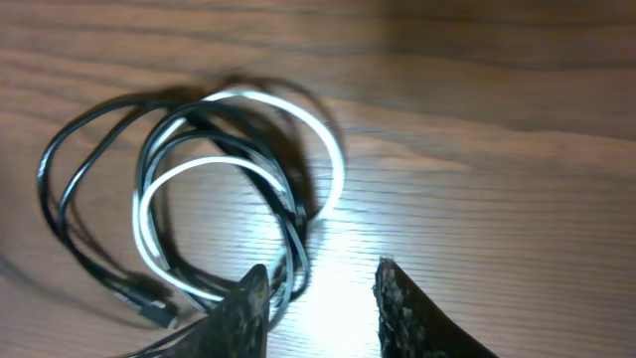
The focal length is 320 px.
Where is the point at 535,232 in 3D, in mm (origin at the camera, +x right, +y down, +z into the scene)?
(109, 27, 159)

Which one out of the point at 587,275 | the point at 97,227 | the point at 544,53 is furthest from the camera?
the point at 97,227

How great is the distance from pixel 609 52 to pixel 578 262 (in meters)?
0.10

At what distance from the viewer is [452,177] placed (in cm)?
15.7

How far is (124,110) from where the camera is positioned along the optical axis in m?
0.17

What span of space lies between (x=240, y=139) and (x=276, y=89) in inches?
1.19

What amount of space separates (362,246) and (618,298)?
131 millimetres

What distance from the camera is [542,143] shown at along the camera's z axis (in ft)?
0.48

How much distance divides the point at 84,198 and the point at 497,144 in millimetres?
232

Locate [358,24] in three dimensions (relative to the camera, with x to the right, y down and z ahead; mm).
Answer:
(19, -68, 142)

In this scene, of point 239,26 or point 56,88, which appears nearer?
point 239,26

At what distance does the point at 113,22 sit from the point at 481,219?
208mm

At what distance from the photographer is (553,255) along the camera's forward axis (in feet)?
0.53

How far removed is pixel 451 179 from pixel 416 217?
0.03 metres

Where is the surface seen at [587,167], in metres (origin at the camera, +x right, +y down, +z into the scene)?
(0.125, -0.005, 0.146)

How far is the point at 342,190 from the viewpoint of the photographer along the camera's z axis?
0.17m

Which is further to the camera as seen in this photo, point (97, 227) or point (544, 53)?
point (97, 227)

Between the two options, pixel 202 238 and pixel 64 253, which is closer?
pixel 202 238

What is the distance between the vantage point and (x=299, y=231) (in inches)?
6.40

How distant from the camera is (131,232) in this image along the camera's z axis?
0.20m

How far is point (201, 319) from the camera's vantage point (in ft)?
0.69

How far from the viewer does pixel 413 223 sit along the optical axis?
0.17 meters

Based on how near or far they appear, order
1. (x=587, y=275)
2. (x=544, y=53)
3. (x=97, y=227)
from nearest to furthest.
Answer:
(x=544, y=53), (x=587, y=275), (x=97, y=227)
